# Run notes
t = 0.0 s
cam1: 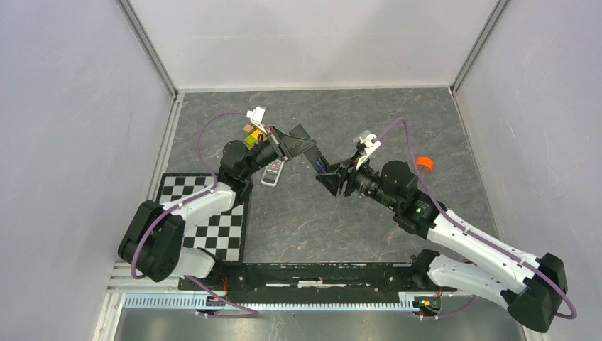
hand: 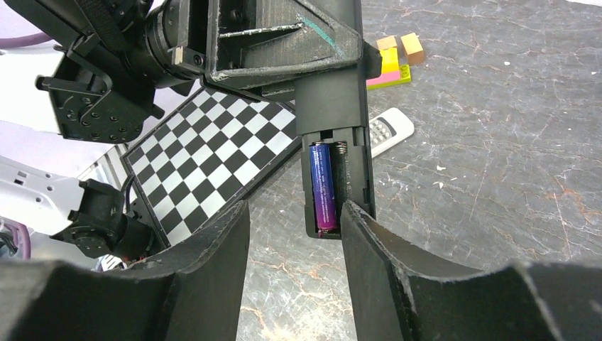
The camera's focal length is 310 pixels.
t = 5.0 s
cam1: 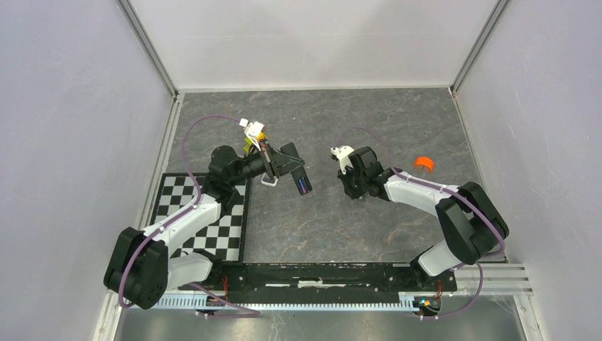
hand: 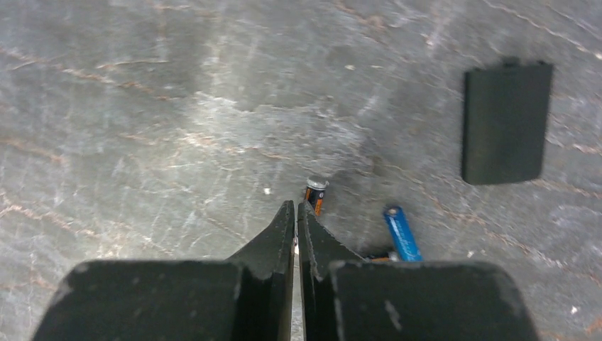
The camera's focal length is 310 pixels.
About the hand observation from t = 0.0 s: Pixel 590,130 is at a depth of 0.36 m.
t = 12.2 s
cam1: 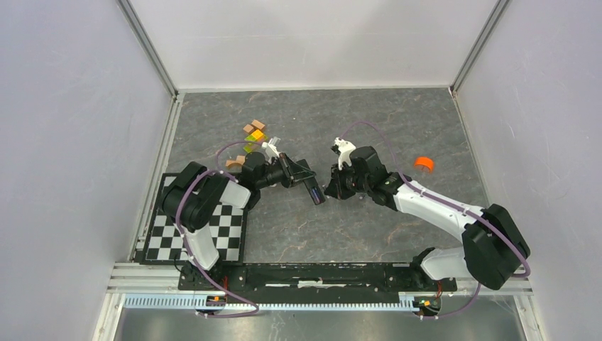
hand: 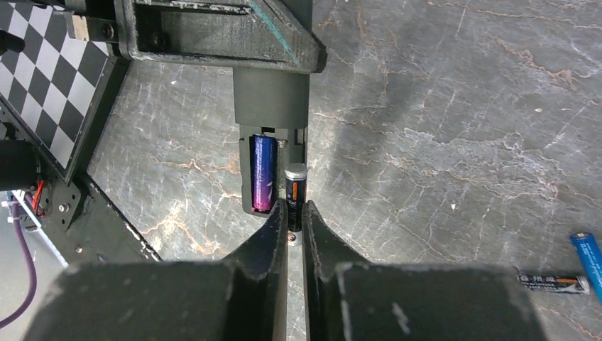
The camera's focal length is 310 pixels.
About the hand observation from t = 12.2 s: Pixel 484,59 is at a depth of 0.19 m.
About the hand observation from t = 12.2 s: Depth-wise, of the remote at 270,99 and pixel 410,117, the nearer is the remote at 270,99.
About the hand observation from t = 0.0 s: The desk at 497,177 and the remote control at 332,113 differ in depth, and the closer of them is the remote control.
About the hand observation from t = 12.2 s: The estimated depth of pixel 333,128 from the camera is 0.24 m.
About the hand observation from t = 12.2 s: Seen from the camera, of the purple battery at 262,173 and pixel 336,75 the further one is pixel 336,75.
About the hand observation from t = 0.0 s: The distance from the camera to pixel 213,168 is 0.52 m.
